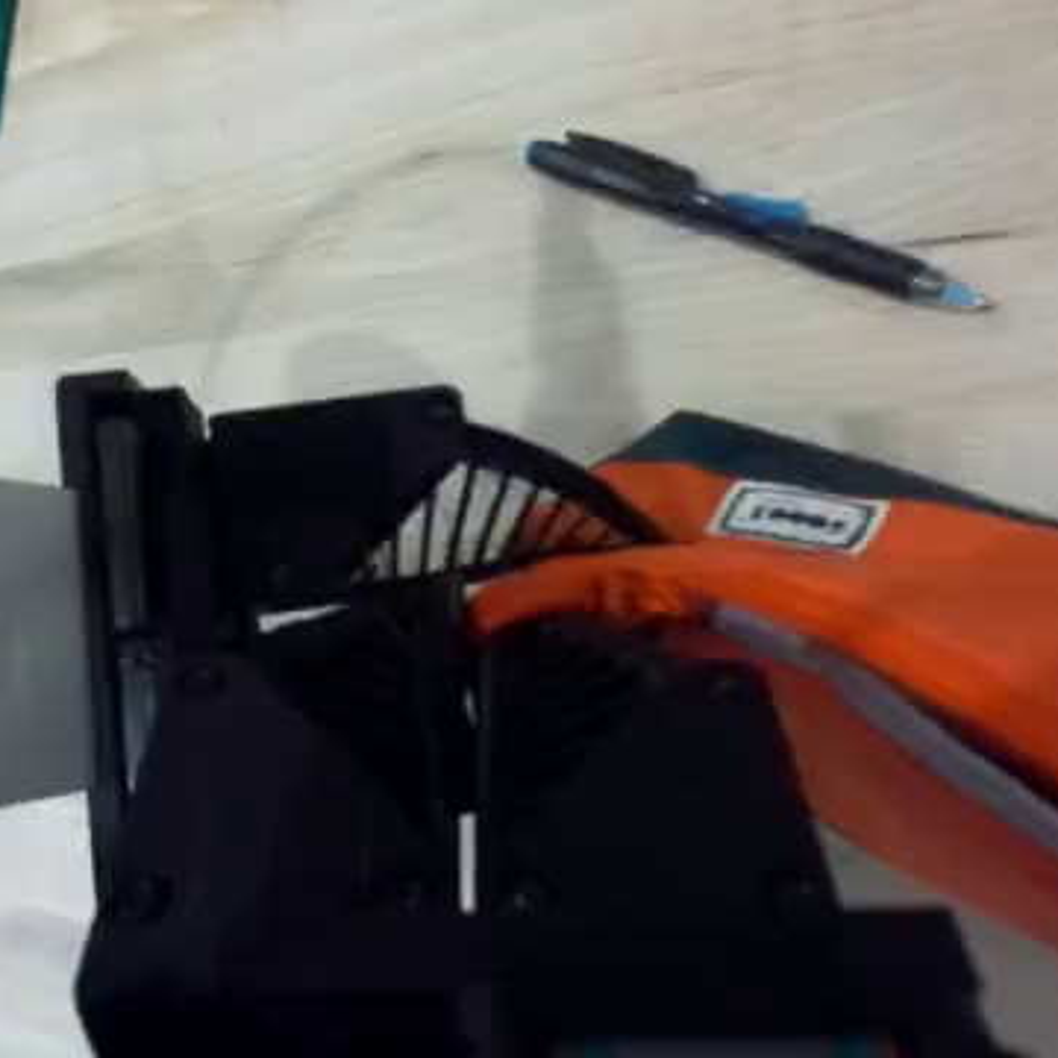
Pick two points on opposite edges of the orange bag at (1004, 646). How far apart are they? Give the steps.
True size ≈ 7.7 cm
Opposite edges: (912, 871), (1055, 523)
Apparent size = √((1055 − 912)² + (871 − 523)²) = 376 px
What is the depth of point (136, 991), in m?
0.102
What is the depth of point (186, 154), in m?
0.435
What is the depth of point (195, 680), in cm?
15.0
